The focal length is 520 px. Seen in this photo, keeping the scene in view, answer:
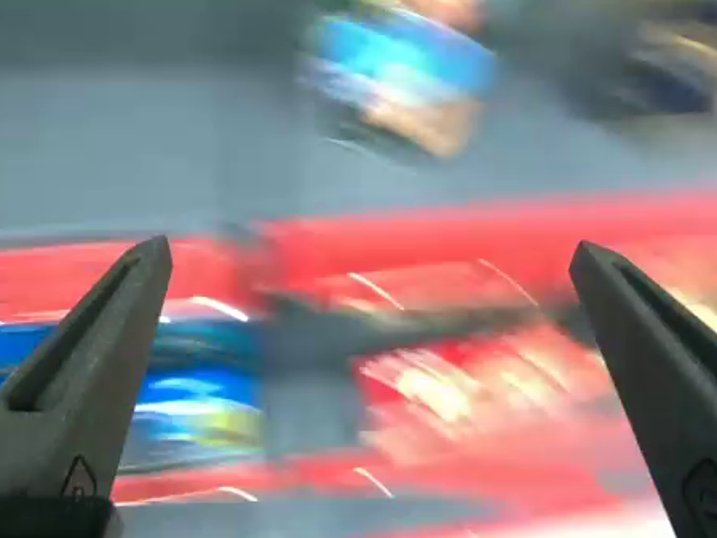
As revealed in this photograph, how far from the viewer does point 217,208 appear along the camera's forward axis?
0.930 ft

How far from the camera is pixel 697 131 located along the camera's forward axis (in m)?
0.347

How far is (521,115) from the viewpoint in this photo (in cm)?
34.5

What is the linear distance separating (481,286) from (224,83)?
0.213 m

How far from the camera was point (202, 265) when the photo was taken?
0.288m

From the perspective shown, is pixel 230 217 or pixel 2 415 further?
pixel 230 217

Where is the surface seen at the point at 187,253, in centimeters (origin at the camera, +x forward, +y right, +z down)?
(28.1, -9.3, -0.9)

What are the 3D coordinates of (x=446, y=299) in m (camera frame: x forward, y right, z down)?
(0.307, 0.051, 0.018)

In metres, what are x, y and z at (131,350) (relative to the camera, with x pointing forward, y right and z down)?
(0.095, -0.042, 0.015)

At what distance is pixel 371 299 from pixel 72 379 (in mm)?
232

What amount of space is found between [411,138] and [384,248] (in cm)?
7.7

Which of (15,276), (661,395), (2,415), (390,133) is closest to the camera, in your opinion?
(2,415)

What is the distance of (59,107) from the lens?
0.317m

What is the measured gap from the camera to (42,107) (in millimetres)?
315

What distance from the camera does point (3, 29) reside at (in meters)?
0.357

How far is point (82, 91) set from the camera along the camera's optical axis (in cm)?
32.7

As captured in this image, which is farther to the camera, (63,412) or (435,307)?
(435,307)

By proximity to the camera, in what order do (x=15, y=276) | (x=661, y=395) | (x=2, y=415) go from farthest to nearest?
(x=15, y=276) → (x=661, y=395) → (x=2, y=415)

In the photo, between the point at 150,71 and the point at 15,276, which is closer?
the point at 15,276

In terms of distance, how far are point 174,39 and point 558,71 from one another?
0.274 meters

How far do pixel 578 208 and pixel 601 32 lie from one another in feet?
0.583

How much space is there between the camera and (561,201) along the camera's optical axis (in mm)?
315

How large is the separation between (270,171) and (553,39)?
244mm
